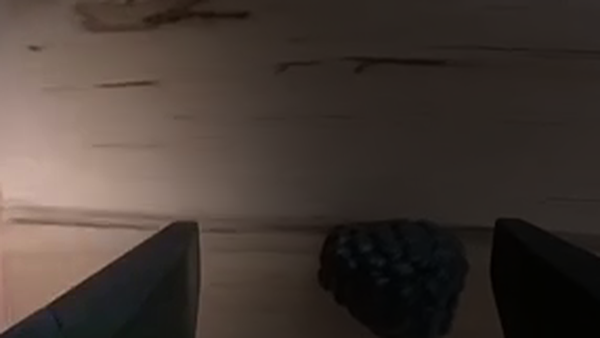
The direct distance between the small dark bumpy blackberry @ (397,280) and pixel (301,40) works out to 2 inches.
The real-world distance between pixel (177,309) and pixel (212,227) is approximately 2 inches.
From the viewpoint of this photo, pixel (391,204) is 5 inches away.
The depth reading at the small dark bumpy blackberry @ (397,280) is 5 inches.
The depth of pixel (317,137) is 5 inches.
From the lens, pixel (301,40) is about 5 inches away.
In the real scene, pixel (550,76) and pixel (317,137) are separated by 2 inches, point to point.
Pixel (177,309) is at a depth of 4 inches.
